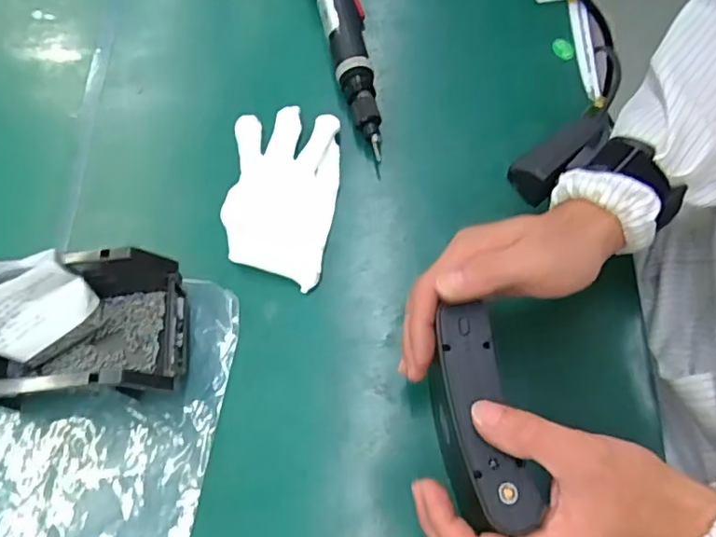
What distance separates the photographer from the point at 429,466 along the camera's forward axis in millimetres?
412

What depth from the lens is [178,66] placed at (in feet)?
1.849

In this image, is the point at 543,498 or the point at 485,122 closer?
the point at 543,498

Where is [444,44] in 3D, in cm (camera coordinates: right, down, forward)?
(8.0, -21.1, 56.0)

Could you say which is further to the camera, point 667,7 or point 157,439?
point 667,7

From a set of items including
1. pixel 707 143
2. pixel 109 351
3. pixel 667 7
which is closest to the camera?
pixel 707 143

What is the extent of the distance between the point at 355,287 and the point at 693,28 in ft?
0.923

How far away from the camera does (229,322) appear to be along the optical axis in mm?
457

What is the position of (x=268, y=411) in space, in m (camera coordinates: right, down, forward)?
(-0.066, 0.105, 0.427)

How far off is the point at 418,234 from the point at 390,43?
203mm

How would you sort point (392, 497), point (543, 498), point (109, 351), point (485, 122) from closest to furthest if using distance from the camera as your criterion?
point (543, 498), point (392, 497), point (109, 351), point (485, 122)

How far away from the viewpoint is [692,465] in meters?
0.403

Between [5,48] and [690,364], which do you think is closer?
[690,364]

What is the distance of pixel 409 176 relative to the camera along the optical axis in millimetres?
502

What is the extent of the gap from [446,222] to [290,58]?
9.61 inches

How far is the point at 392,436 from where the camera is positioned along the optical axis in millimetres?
419

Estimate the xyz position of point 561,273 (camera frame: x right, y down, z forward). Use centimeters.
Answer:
(11.3, 0.3, 33.8)

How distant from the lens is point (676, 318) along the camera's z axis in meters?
0.458

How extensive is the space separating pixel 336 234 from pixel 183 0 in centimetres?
32.1

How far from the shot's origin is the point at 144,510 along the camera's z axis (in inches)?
16.05

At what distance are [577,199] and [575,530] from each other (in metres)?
0.188

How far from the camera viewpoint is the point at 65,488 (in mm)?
415
